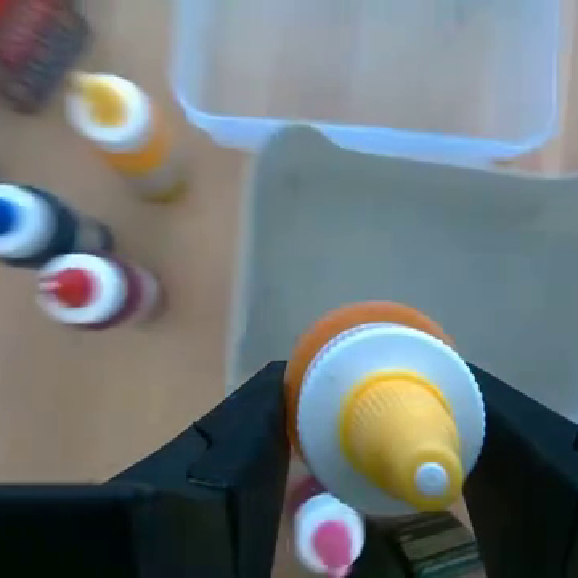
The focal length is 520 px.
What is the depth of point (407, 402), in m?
0.070
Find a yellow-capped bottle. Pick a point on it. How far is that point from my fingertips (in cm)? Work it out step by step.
Where the fingertips would meet: pixel (367, 385), depth ≈ 11.0 cm
Yellow-capped bottle: pixel (116, 118), depth ≈ 19.7 cm
Ahead = object depth − fingertip depth = 19.7 − 11.0 = 8.7 cm
Right of the fingertips ≈ -8.7 cm
Down from the fingertips ≈ -8.6 cm
Total distance = √(ahead² + right² + down²) = √(8.7² + (-8.7)² + (-8.6)²) = 15.0 cm
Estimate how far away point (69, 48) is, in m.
0.278
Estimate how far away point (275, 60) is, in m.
0.308
